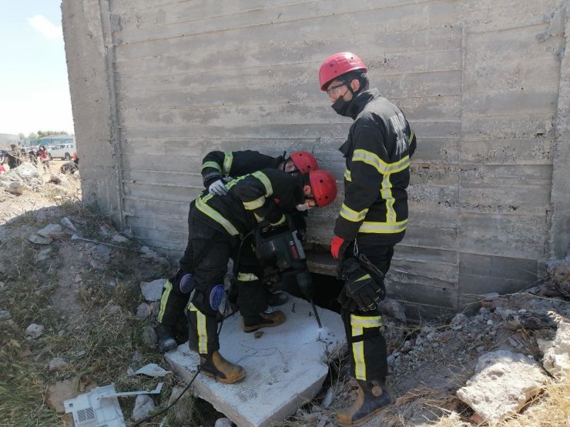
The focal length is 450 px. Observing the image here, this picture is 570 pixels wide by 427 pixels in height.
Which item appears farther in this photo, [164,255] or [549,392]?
[164,255]

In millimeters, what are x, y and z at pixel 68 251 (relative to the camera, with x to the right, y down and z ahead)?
(-2379, 414, 4973)

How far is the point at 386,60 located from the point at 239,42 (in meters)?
1.51

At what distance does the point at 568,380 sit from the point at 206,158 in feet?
9.84

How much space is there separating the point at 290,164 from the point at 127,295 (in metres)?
2.20

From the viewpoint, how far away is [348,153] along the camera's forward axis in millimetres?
2844

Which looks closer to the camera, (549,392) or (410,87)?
(549,392)

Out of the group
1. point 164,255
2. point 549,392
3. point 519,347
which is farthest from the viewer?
point 164,255

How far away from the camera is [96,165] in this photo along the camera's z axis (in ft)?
18.4

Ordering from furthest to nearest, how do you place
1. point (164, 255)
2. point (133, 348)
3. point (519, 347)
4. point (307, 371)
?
1. point (164, 255)
2. point (133, 348)
3. point (307, 371)
4. point (519, 347)

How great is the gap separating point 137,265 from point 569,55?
174 inches

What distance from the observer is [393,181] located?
111 inches

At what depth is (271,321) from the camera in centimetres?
404

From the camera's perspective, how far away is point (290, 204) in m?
3.54

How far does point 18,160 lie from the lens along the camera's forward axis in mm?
12391

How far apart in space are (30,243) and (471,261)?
14.7 feet

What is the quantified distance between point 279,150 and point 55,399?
110 inches

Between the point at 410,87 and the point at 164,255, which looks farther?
the point at 164,255

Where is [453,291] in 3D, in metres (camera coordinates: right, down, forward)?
(1.36, 0.64, 3.67)

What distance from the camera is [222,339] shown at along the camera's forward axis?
397cm

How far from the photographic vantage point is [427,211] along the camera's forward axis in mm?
3648

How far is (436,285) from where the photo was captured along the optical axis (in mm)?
3750

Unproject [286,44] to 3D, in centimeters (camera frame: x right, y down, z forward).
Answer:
(2, -152, 407)
